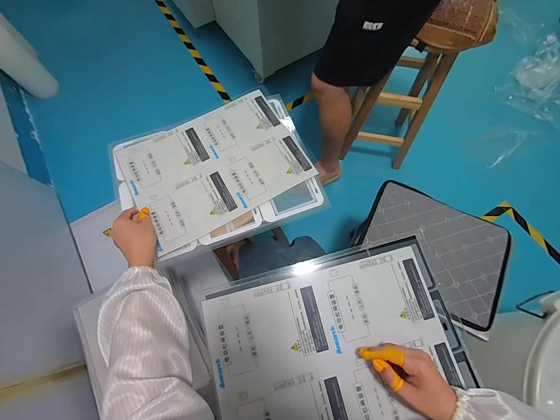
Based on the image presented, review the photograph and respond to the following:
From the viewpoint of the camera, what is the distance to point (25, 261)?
0.94 m

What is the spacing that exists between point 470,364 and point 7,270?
1.30 metres

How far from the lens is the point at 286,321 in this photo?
413 millimetres

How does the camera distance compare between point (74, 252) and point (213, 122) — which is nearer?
point (213, 122)

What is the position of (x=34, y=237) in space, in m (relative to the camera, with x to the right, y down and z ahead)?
(-0.995, 0.110, 1.044)

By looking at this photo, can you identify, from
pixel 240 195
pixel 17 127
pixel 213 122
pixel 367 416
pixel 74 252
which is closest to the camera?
pixel 367 416

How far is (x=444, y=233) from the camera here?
0.66m

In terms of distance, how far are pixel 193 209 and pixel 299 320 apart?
0.31 m

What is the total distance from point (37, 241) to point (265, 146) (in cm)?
109.5

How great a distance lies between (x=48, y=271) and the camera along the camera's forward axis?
3.317ft

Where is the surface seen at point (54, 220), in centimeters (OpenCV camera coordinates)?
(-104.4, 5.0, 119.1)

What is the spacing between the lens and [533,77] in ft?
4.61

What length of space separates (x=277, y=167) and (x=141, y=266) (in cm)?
32.6

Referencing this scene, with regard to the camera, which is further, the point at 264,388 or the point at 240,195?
the point at 240,195

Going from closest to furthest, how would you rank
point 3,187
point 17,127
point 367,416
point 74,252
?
point 367,416 → point 3,187 → point 74,252 → point 17,127

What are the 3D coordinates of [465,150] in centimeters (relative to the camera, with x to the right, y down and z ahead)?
(109.4, -34.9, 151.6)

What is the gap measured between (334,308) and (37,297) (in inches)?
42.36

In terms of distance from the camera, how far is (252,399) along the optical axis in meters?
0.38

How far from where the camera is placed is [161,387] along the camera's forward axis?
0.33 metres

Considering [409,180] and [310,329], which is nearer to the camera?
[310,329]

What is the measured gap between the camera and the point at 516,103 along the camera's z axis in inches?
56.35

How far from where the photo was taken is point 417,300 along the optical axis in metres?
0.43

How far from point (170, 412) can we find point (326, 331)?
236mm
